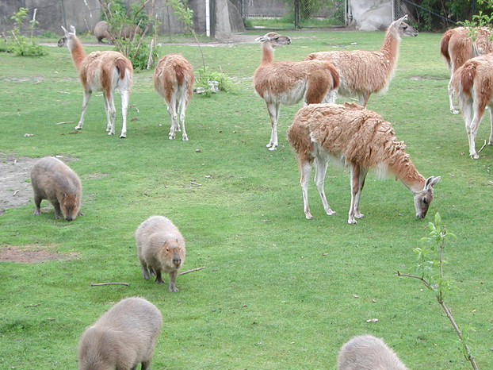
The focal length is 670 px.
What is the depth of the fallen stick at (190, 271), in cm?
770.3
